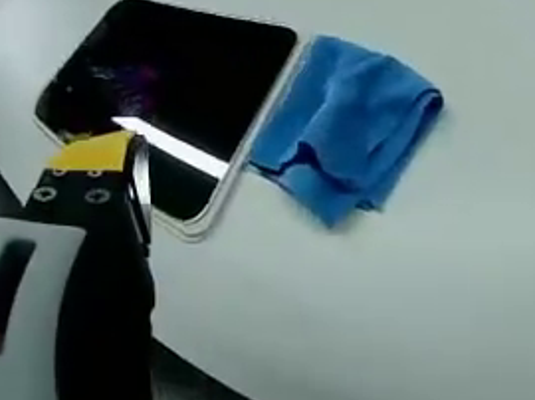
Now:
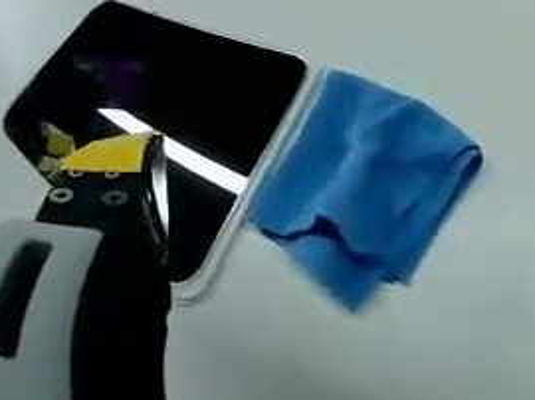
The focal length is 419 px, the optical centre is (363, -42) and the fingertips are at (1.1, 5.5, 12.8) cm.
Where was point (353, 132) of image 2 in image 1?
[332, 81]
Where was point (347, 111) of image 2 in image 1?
[329, 67]
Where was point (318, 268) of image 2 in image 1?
[302, 194]
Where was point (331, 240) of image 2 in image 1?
[312, 167]
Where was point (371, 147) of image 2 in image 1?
[347, 93]
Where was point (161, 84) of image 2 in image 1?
[176, 61]
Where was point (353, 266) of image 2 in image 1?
[331, 189]
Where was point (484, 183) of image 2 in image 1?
[445, 122]
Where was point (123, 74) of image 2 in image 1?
[143, 59]
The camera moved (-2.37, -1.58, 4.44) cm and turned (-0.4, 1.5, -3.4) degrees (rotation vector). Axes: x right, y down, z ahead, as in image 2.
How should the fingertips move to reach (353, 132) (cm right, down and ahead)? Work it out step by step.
Match in image 1: (332, 81)
Lens distortion: too large to triangulate
Depth by eye ≈ 20.0 cm
Right of the camera ≈ -0.5 cm
Down from the camera ≈ 8.9 cm
From the fingertips = (right, down, depth) - fingertips = (-0.5, 8.9, 20.0) - (1.1, 5.5, 12.8) = (-1.6, 3.4, 7.2) cm
Between the fingers? no
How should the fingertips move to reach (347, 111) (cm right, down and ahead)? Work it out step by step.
Match in image 1: (329, 67)
Lens distortion: too large to triangulate
Depth by eye ≈ 21.4 cm
Right of the camera ≈ -0.8 cm
Down from the camera ≈ 8.2 cm
From the fingertips = (right, down, depth) - fingertips = (-0.8, 8.2, 21.4) - (1.1, 5.5, 12.8) = (-1.9, 2.7, 8.6) cm
Between the fingers? no
